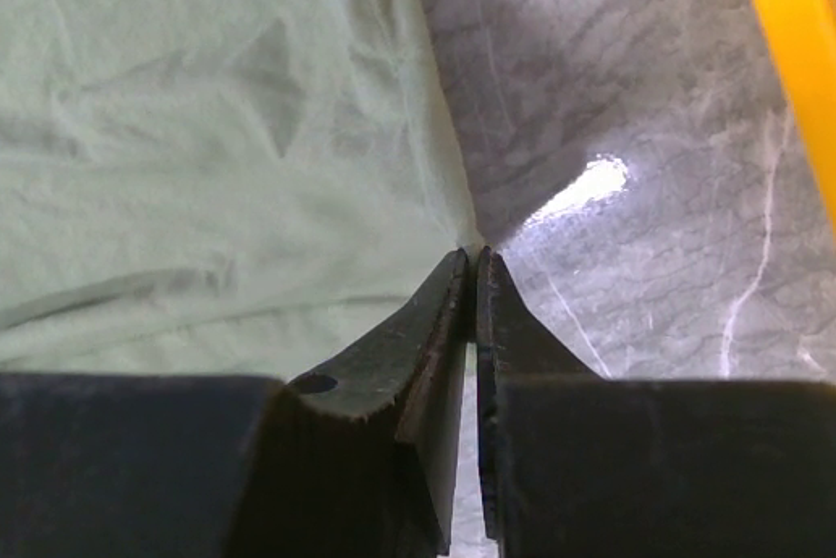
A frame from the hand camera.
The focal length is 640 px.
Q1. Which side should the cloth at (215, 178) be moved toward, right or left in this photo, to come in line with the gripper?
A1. right

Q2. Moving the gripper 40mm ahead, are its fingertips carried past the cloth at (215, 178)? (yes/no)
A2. no

